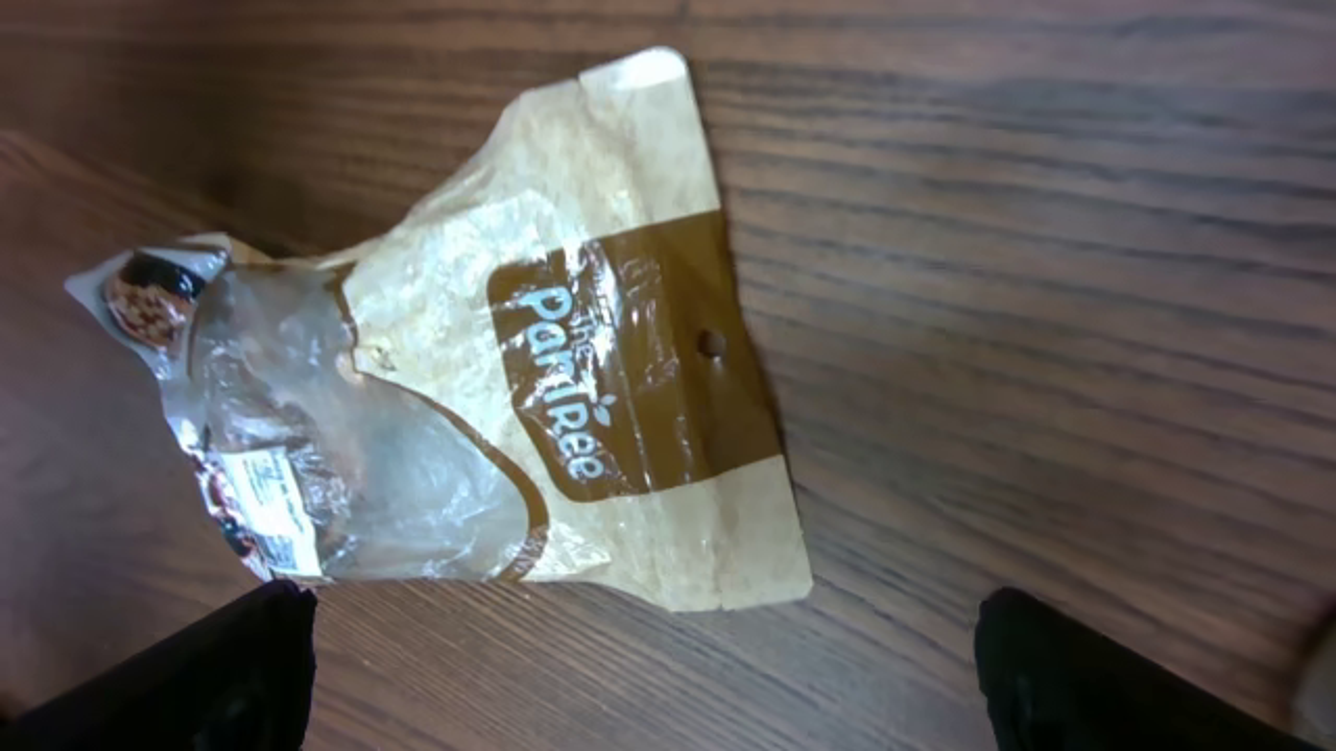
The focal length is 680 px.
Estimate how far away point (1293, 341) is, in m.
0.139
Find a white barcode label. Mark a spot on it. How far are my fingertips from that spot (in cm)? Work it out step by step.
Where the fingertips would meet: at (660, 620), depth ≈ 9.5 cm
White barcode label: at (257, 468), depth ≈ 22.9 cm
Ahead = object depth - fingertip depth = 22.9 - 9.5 = 13.4 cm
Right of the fingertips ≈ -13.8 cm
Down from the fingertips ≈ -0.2 cm
Straight-line distance = sqrt(ahead^2 + right^2 + down^2) = sqrt(13.4^2 + (-13.8)^2 + (-0.2)^2) = 19.2 cm
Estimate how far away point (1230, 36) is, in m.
0.134
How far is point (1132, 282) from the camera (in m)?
0.148
